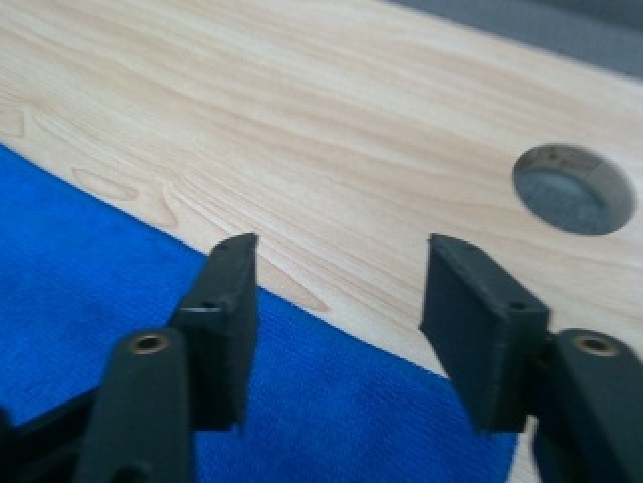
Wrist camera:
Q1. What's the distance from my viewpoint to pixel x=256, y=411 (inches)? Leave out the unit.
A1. 5.6

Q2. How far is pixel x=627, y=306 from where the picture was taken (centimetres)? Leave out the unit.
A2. 16.3

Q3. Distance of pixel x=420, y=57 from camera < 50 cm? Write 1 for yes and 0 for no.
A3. 1

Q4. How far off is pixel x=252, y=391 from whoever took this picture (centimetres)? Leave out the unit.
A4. 14.4

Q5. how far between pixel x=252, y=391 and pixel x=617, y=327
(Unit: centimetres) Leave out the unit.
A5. 13.1

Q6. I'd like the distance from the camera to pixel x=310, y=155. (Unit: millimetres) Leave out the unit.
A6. 200

